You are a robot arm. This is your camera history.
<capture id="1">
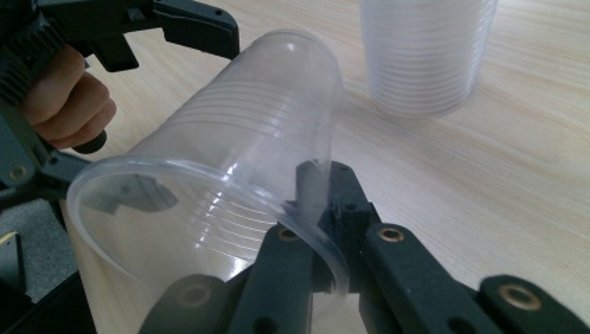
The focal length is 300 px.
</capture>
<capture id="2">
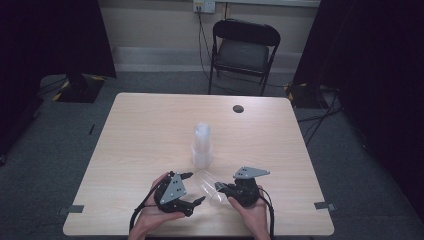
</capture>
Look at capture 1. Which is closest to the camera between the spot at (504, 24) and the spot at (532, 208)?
The spot at (532, 208).
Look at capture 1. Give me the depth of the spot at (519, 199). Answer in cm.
14.8 centimetres.
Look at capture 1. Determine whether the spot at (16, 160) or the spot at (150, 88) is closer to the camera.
The spot at (16, 160).
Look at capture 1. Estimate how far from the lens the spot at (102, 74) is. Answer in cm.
36.1 centimetres.
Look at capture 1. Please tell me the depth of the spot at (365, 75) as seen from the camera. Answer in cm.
23.3 centimetres.
